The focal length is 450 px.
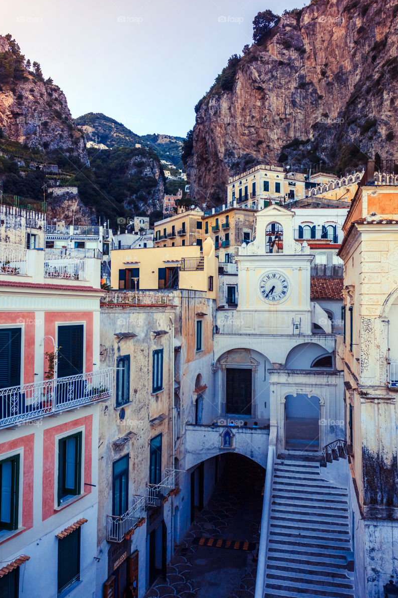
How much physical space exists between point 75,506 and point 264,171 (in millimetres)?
54205

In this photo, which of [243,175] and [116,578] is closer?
[116,578]

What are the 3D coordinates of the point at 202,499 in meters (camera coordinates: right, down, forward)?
(0.17, 11.50, 26.27)

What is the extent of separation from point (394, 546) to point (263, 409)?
18720mm

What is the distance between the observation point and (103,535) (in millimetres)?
14708

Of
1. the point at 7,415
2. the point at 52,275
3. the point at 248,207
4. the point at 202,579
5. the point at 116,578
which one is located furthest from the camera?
the point at 248,207

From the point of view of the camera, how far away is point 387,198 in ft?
42.2

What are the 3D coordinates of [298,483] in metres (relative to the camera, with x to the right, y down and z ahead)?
(4.33, 8.05, 20.03)

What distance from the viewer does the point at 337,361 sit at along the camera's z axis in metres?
26.1

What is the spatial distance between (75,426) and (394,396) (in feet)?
29.4

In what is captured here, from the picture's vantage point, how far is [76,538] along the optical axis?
43.7 feet

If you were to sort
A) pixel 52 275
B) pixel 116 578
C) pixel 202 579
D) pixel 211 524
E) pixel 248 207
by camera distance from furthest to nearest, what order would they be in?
pixel 248 207
pixel 211 524
pixel 202 579
pixel 116 578
pixel 52 275

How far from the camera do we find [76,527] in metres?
13.0

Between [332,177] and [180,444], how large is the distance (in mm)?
55409

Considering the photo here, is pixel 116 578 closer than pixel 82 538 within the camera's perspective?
No

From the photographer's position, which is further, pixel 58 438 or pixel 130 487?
pixel 130 487

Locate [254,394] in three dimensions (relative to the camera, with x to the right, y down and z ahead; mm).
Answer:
(3777, 6433, 30895)

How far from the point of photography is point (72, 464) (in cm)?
1336

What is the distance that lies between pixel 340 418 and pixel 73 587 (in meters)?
14.3

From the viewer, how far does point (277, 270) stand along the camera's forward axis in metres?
30.2

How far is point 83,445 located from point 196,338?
12997 millimetres

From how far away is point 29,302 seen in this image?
11.8 m

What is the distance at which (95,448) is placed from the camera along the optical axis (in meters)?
14.2
